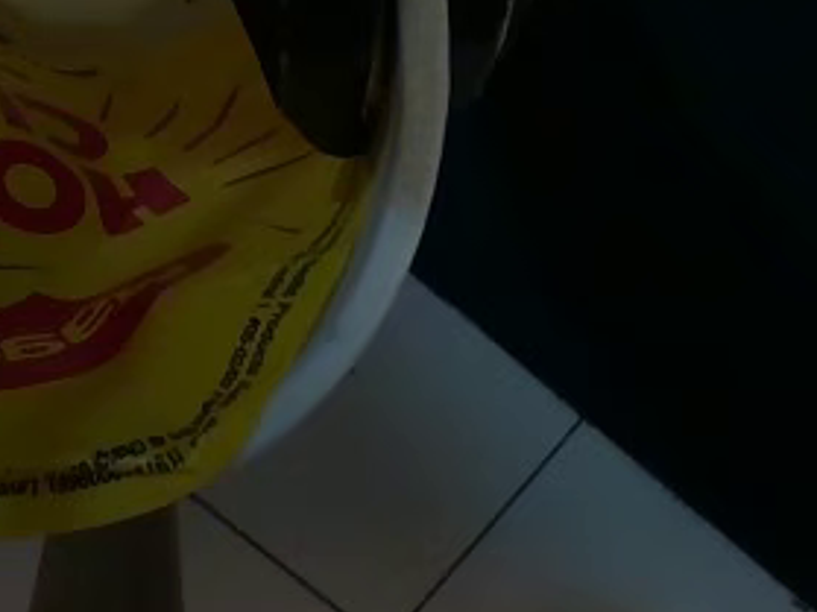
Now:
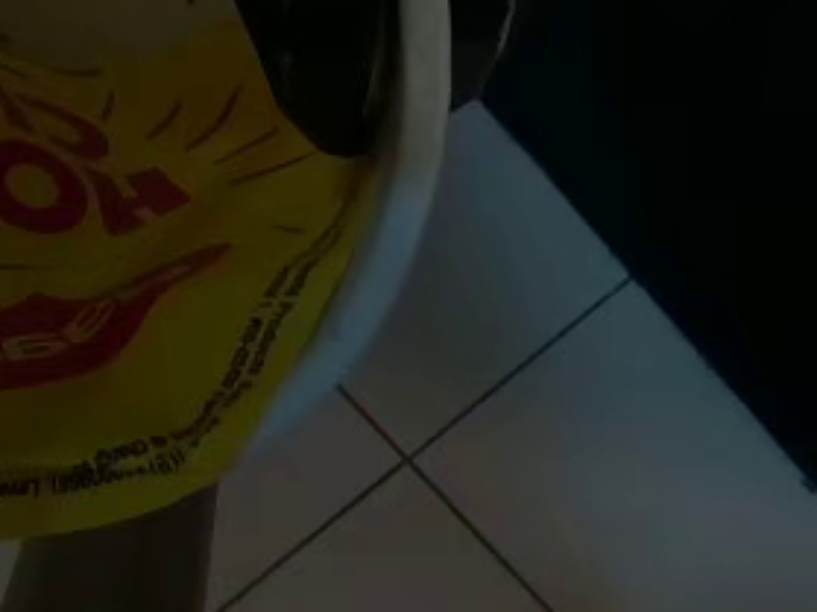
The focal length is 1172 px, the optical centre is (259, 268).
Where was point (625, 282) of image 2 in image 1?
[577, 425]
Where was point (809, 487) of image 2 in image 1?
[801, 607]
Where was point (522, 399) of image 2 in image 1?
[494, 563]
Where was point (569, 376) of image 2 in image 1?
[538, 531]
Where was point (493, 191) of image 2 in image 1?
[428, 354]
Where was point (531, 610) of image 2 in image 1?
out of view
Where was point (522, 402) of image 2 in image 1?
[495, 566]
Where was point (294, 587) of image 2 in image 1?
out of view
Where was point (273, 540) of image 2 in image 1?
out of view
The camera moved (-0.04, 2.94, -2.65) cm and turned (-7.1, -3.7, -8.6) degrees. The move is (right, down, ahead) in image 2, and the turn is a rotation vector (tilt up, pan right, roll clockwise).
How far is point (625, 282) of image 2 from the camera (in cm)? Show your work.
In image 1: (577, 425)
Lens distortion: small
With the camera's turn undone = (577, 425) rotated by (7.1, 3.7, 8.6) degrees = (639, 333)
Shift in y = 333 - 282 = 51 px
Pixels from centre = 333 - 268 = 65 px
Depth = (focal length × move down - pixels from centre × move ahead) / shift = (1172 × 2.94 - 65 × (-2.65)) / 51 = (3445.68 - (-172.25)) / 51 = 3617.93 / 51 = 70.9 cm
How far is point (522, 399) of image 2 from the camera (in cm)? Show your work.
In image 1: (494, 563)
Lens distortion: small
With the camera's turn undone = (494, 563) rotated by (7.1, 3.7, 8.6) degrees = (531, 453)
Shift in y = 453 - 399 = 54 px
Pixels from centre = 453 - 268 = 185 px
Depth = (focal length × move down - pixels from centre × move ahead) / shift = (1172 × 2.94 - 185 × (-2.65)) / 54 = (3445.68 - (-490.25)) / 54 = 3935.93 / 54 = 72.9 cm
